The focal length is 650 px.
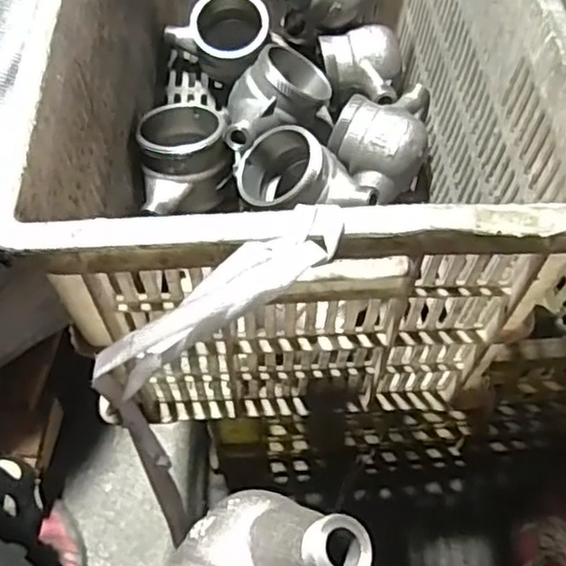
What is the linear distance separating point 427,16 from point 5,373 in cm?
60.6

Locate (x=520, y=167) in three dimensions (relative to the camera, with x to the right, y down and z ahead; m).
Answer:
(0.162, -0.079, 0.432)

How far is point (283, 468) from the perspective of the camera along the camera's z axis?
0.82 metres

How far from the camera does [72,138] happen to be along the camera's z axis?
395mm

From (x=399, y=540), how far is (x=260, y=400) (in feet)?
1.20

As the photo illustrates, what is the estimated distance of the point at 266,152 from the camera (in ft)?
1.88

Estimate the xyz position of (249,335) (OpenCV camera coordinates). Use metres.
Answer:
(-0.022, 0.033, 0.426)

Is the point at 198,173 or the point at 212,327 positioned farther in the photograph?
the point at 198,173

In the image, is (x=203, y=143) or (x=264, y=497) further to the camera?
(x=203, y=143)

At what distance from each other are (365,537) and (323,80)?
18.46 inches

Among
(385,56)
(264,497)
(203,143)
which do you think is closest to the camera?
(264,497)

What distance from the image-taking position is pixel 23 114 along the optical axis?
33.2 cm

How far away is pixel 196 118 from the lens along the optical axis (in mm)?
593

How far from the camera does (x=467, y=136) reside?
0.53m

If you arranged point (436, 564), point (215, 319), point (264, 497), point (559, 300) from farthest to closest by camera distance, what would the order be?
point (559, 300) > point (436, 564) > point (264, 497) > point (215, 319)

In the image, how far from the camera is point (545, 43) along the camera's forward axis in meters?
0.39

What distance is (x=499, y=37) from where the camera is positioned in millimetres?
453

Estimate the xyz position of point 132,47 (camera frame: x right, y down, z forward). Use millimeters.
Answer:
(-138, -215, 577)

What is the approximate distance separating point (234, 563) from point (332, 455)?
50.3 cm

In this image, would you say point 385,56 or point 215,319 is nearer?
point 215,319

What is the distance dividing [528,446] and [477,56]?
1.757 ft

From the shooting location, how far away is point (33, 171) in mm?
330

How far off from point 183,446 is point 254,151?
0.43 meters
